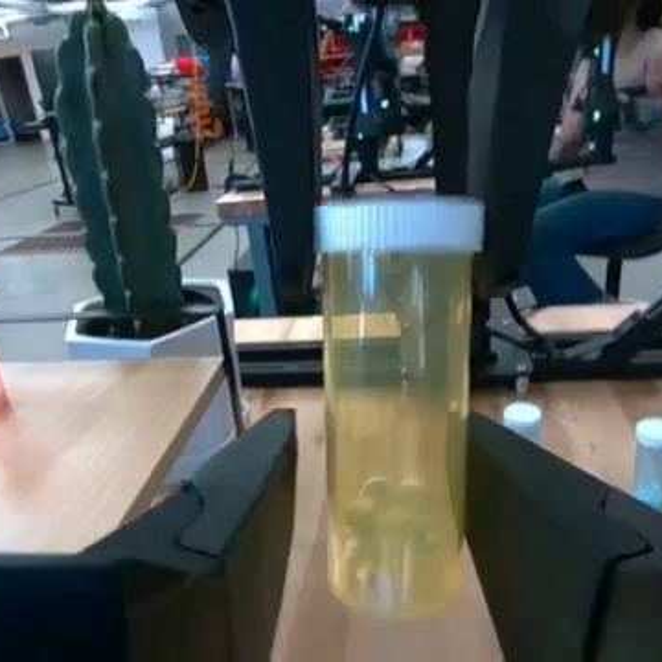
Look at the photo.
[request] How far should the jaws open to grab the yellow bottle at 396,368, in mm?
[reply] around 23 mm
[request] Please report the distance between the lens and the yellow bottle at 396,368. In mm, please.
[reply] around 92 mm
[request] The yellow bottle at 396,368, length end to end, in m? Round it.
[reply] around 0.07 m
